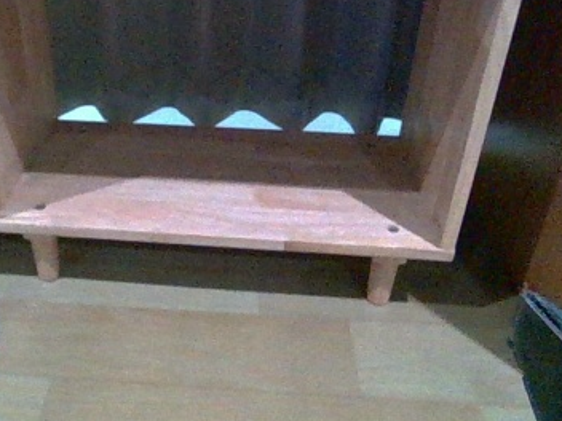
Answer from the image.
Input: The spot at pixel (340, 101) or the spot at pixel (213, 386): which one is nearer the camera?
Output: spot at pixel (213, 386)
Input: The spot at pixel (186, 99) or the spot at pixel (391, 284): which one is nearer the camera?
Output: spot at pixel (391, 284)
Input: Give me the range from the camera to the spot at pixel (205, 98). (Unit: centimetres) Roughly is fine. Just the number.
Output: 101
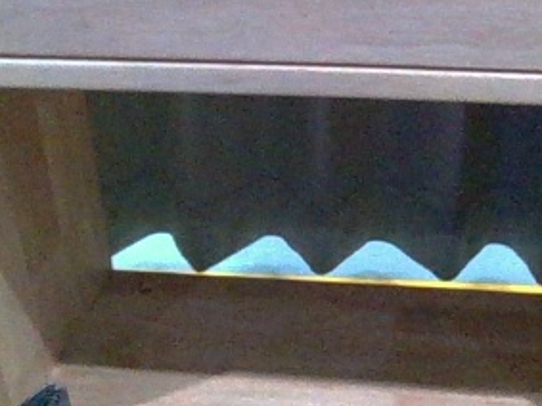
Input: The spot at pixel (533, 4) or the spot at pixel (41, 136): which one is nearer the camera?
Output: spot at pixel (533, 4)
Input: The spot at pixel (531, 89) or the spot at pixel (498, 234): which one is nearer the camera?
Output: spot at pixel (531, 89)
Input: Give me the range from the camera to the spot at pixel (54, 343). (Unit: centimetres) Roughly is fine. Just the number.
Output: 74
